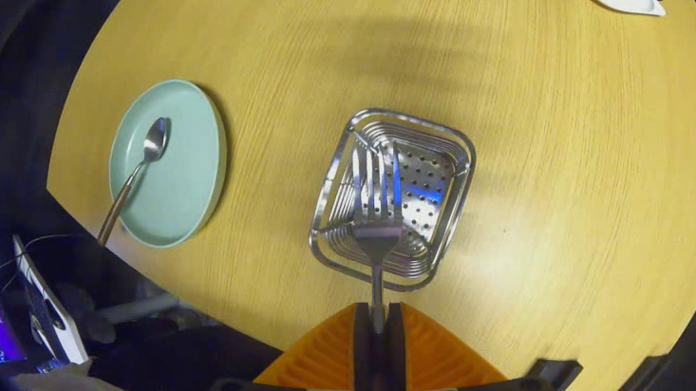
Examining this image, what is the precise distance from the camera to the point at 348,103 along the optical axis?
0.266m

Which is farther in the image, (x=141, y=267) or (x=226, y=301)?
(x=141, y=267)

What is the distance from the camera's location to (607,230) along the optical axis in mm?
199

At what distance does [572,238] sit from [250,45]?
0.392m

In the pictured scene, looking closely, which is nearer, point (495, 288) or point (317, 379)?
point (317, 379)

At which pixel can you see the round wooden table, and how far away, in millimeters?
[574, 146], 210 millimeters

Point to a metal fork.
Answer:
[376,209]

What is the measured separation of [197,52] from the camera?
32.1 cm

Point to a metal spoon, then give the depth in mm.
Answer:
(138,170), 327 mm

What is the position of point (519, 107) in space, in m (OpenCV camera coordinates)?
(0.143, -0.085, 0.224)

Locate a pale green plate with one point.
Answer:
(190, 165)

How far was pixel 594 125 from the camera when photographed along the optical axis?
0.668 feet

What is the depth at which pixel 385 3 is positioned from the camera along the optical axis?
0.861 ft

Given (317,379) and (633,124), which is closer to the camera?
(317,379)

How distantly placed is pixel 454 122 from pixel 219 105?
24.0 centimetres

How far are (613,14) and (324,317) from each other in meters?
0.489

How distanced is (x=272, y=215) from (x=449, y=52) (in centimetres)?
23.6

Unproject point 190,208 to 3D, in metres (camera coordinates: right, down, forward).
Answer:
(-0.172, 0.017, 0.307)

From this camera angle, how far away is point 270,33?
0.294 metres

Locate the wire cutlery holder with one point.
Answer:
(454,157)

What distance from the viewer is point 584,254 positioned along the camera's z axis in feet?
0.676

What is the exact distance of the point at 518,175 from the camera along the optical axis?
0.734ft
